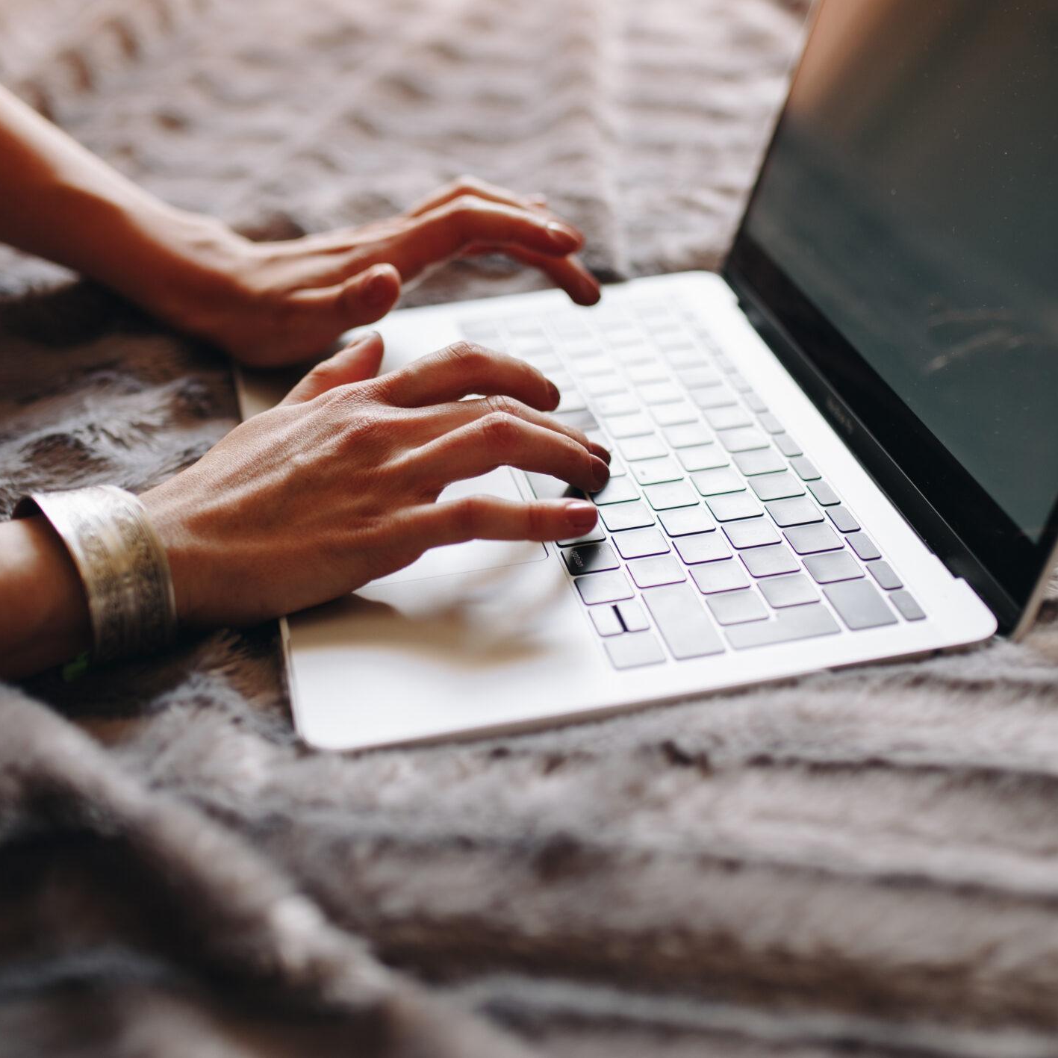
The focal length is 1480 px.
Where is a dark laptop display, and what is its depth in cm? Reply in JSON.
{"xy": [999, 180], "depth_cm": 47.7}
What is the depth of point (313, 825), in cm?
38.3
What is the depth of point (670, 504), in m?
0.50
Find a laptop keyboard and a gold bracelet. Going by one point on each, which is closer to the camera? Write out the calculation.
Laptop keyboard: pixel (695, 496), depth: about 50.4 cm
Gold bracelet: pixel (114, 567), depth: about 43.6 cm
Depths: 43.6 < 50.4
Answer: gold bracelet
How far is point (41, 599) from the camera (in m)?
0.43
